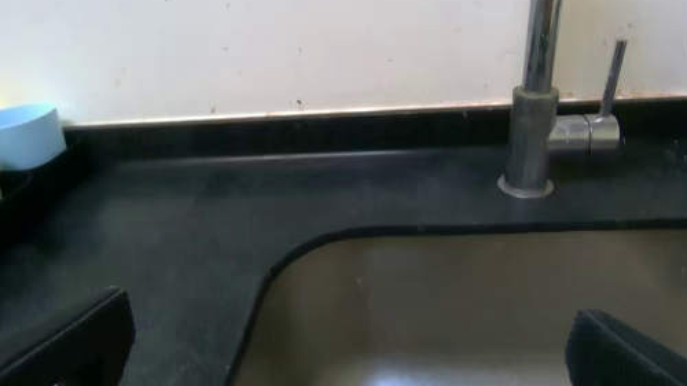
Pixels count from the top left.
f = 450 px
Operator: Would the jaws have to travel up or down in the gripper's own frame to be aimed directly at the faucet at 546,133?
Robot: Down
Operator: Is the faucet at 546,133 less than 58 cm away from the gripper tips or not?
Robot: Yes
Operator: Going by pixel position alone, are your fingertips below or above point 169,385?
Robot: Above
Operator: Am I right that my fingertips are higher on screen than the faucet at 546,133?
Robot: No
